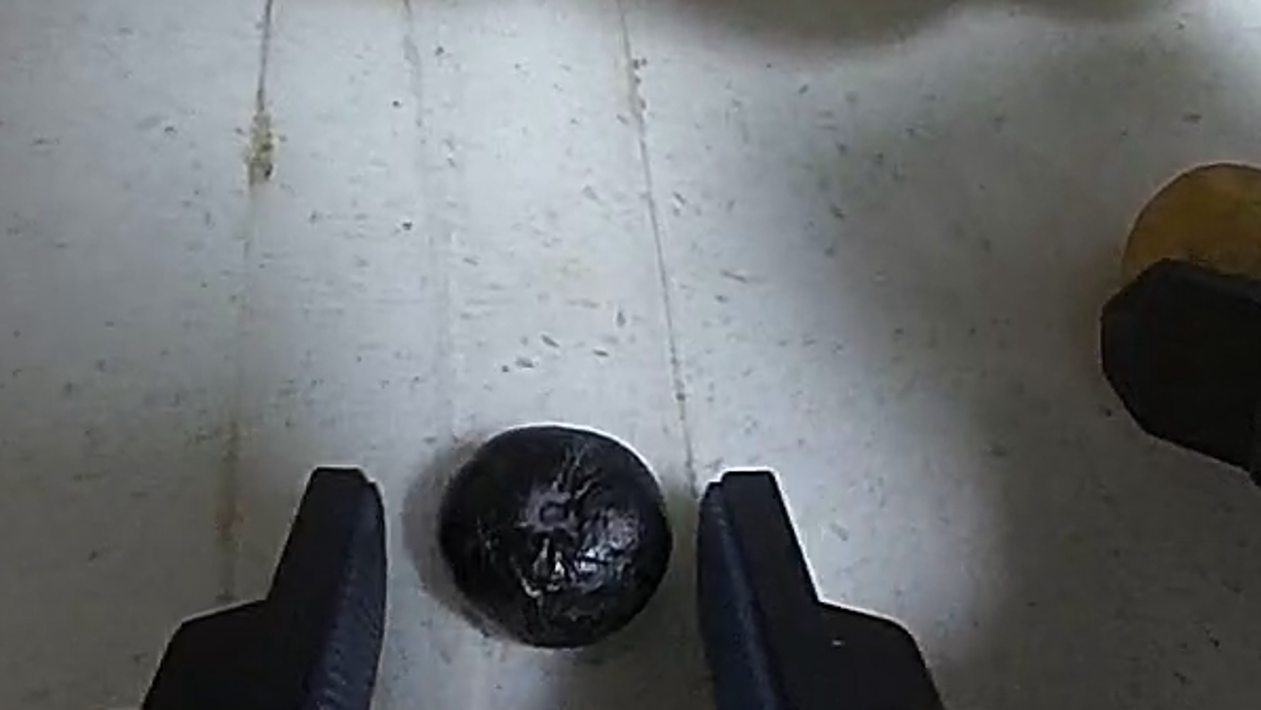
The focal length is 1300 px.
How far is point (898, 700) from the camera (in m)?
0.084
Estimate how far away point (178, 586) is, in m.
0.126
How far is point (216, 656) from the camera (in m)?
0.092
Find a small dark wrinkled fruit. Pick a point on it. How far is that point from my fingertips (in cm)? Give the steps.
Where the fingertips would meet: pixel (535, 513), depth ≈ 13.1 cm
Small dark wrinkled fruit: pixel (554, 546), depth ≈ 11.8 cm
Ahead = object depth - fingertip depth = 11.8 - 13.1 = -1.3 cm
Right of the fingertips ≈ 0.2 cm
Down from the fingertips ≈ 0.0 cm
Distance = sqrt(ahead^2 + right^2 + down^2) = sqrt((-1.3)^2 + 0.2^2 + 0.0^2) = 1.3 cm
